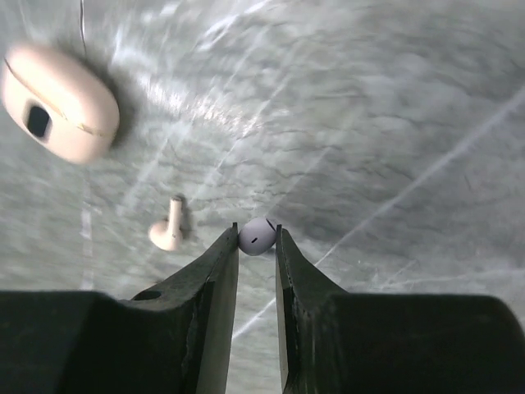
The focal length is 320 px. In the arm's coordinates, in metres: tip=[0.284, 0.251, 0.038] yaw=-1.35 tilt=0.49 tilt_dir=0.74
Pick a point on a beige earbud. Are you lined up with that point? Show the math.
Beige earbud: at (165, 233)
Where the gripper would land: (256, 235)
Gap right in the picture ≈ -0.055 m
Gap up in the picture ≈ -0.014 m
Picture right, in the arm's axes = (cos(yaw), sin(yaw)) = (cos(-1.35), sin(-1.35)) = (0.219, -0.976)
Picture up, in the arm's axes = (-sin(yaw), cos(yaw)) = (0.976, 0.219)
Move = gap right · picture right + gap up · picture up = -0.055 · (0.219, -0.976) + (-0.014) · (0.976, 0.219) = (-0.026, 0.051) m
Target = tip + move = (0.284, 0.251) + (-0.026, 0.051) = (0.258, 0.302) m
Length of the move = √((-0.026)² + 0.051²) = 0.057 m
Lined up (within 0.02 m)? 0.057 ≥ 0.02, so no
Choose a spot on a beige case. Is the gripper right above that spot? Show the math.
Beige case: at (41, 77)
Where the gripper would land: (256, 235)
Gap right in the picture ≈ -0.095 m
Gap up in the picture ≈ 0.067 m
Picture right, in the arm's axes = (cos(yaw), sin(yaw)) = (cos(-1.35), sin(-1.35)) = (0.219, -0.976)
Picture up, in the arm's axes = (-sin(yaw), cos(yaw)) = (0.976, 0.219)
Move = gap right · picture right + gap up · picture up = -0.095 · (0.219, -0.976) + 0.067 · (0.976, 0.219) = (0.045, 0.107) m
Target = tip + move = (0.284, 0.251) + (0.045, 0.107) = (0.329, 0.358) m
Length of the move = √(0.045² + 0.107²) = 0.116 m
Lined up (within 0.02 m)? 0.116 ≥ 0.02, so no
